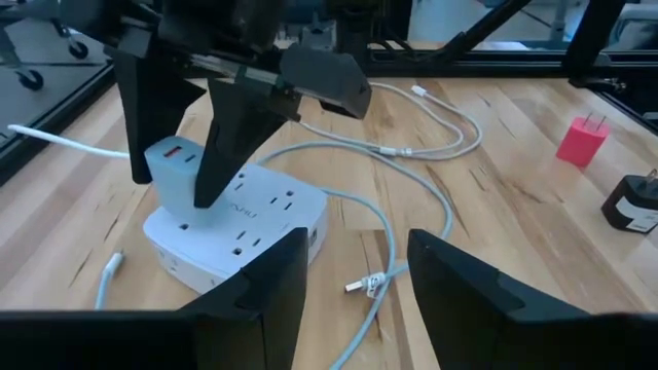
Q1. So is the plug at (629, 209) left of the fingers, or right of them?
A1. right

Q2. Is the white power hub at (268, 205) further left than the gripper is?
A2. yes

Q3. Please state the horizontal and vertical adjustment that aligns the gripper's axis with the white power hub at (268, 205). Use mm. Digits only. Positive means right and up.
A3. (-56, -39)

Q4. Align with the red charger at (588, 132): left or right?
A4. right

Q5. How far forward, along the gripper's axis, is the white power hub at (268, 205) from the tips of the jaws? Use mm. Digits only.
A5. 125

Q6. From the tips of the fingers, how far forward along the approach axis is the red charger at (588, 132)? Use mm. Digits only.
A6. 253

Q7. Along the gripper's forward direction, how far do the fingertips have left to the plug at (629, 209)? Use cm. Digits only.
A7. 16.2

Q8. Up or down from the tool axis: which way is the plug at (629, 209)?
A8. down

